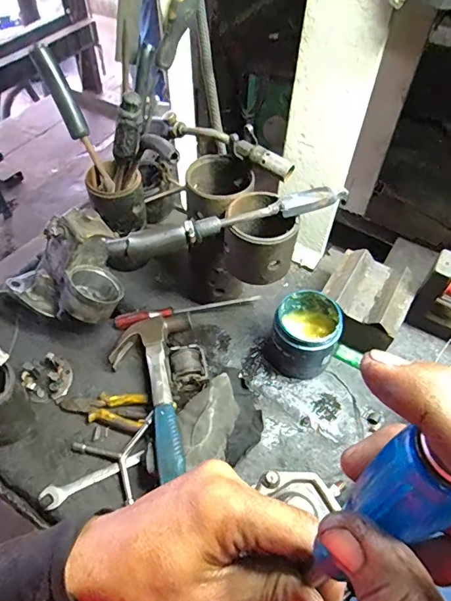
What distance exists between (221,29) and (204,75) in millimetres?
1821

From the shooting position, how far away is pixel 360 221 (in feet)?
4.231

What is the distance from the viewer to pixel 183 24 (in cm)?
55.6

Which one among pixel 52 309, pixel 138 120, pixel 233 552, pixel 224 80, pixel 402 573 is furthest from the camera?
pixel 224 80

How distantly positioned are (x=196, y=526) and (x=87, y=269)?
511 millimetres

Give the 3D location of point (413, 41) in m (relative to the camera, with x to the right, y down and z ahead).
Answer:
(0.373, -0.515, 0.876)

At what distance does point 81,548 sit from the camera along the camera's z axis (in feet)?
0.768

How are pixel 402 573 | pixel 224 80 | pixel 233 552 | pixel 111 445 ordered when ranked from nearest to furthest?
pixel 402 573 → pixel 233 552 → pixel 111 445 → pixel 224 80

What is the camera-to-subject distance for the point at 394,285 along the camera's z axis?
2.136 ft

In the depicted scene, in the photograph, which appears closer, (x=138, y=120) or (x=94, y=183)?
(x=138, y=120)

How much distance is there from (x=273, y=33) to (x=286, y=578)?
8.142 ft

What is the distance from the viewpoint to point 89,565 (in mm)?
226

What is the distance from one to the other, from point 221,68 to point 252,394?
2.163 m

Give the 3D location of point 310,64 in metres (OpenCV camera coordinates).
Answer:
(0.137, -0.380, 0.710)

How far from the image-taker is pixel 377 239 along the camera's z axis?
4.234 feet

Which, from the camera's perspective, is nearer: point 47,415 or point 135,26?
point 135,26

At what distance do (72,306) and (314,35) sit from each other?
54.7 centimetres

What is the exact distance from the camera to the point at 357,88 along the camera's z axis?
2.284 feet

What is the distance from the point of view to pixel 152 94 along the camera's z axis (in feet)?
1.964

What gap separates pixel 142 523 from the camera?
0.752ft

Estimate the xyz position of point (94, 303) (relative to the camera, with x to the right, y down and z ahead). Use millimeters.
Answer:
(-188, 4, 633)

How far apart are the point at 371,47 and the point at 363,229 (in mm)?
706

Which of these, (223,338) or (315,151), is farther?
(315,151)
